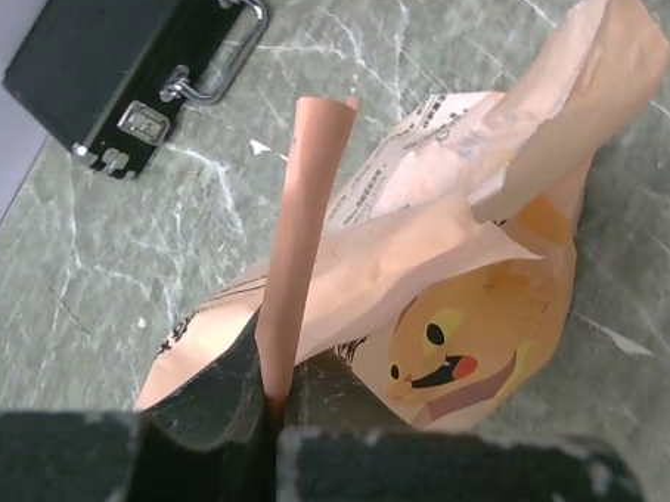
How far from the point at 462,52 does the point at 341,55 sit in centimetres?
10.0

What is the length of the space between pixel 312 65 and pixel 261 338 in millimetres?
403

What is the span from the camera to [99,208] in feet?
1.819

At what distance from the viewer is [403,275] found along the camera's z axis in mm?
114

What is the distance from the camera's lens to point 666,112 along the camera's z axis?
32.4 centimetres

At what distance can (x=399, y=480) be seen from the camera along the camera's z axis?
3.2 centimetres

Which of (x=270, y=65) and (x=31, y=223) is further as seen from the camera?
(x=31, y=223)

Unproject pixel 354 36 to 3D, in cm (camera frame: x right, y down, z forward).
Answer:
(1.5, -16.7, 44.9)

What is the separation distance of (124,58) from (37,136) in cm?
22.5

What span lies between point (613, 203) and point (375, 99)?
180 mm

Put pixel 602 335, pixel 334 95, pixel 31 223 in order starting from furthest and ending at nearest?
pixel 31 223
pixel 334 95
pixel 602 335

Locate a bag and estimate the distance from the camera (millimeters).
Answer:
(399, 254), 117 millimeters

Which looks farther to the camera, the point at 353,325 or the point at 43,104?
the point at 43,104

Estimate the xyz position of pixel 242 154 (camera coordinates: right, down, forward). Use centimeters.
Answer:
(-7.7, -8.0, 47.7)

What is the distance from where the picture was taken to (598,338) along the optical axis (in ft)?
1.026

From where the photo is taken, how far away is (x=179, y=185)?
0.506 metres

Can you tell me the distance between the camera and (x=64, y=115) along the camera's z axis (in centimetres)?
51.3

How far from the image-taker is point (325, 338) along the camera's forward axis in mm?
108
